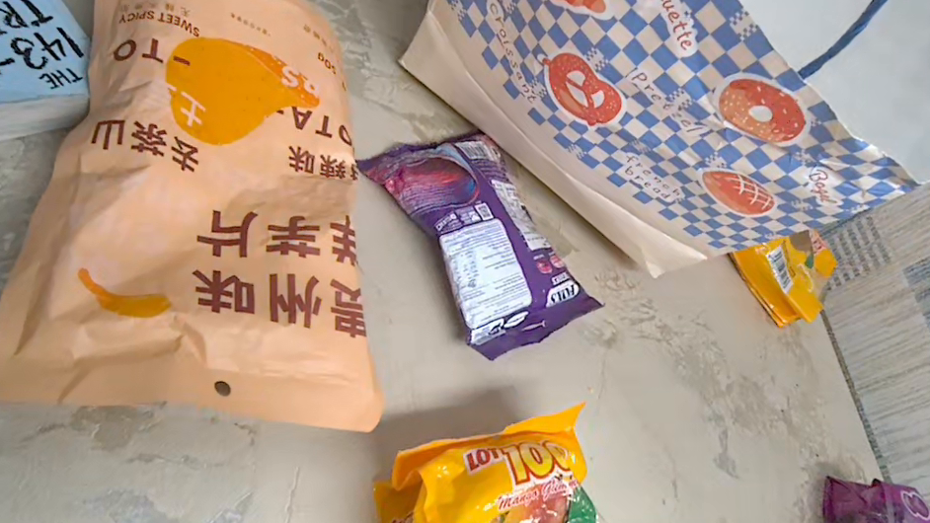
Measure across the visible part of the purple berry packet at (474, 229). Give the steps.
True span ≈ 15.8 cm
Opposite edges: (421, 144), (543, 338)
Span in the image = √((543 − 421)² + (338 − 144)²) = 229 px
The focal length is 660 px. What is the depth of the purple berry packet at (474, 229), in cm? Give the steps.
Depth = focal length × true span / span in the image = 660 × 15.8 / 229 = 45.5 cm
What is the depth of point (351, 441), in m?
0.373
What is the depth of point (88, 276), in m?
0.287
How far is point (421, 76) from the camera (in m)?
0.518
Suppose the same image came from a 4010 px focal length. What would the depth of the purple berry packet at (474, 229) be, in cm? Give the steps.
Depth = focal length × true span / span in the image = 4010 × 15.8 / 229 = 276.7 cm
